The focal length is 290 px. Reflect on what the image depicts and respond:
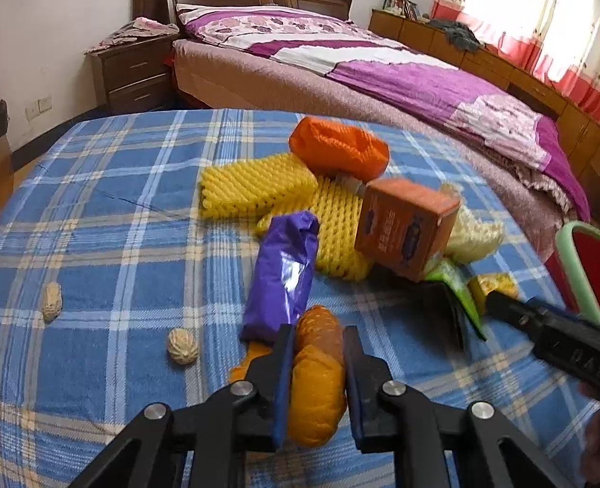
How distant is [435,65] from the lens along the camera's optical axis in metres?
1.39

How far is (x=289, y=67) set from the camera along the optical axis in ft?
2.94

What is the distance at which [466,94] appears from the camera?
0.94m

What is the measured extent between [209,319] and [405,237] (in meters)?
0.12

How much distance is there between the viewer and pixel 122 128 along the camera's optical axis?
0.947 ft

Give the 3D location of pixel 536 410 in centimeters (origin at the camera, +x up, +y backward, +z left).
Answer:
(-11.6, -12.7, -16.5)

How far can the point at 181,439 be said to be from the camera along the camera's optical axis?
61mm

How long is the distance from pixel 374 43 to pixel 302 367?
6.654 feet

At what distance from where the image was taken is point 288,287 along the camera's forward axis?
147 millimetres

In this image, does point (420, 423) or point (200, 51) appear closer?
point (420, 423)

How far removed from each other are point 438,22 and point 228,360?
3.47m

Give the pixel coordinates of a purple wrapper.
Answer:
(283, 277)

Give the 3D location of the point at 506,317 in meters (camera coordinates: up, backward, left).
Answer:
(-0.045, -0.142, -0.127)

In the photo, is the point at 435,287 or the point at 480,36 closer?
the point at 435,287

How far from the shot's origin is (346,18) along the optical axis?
7.164 ft

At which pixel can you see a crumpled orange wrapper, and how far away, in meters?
(319, 391), 0.086 meters

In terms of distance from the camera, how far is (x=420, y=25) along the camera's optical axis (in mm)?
2247

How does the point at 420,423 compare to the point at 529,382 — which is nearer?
the point at 420,423

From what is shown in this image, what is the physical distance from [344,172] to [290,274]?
11.5 cm

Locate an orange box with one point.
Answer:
[404, 230]
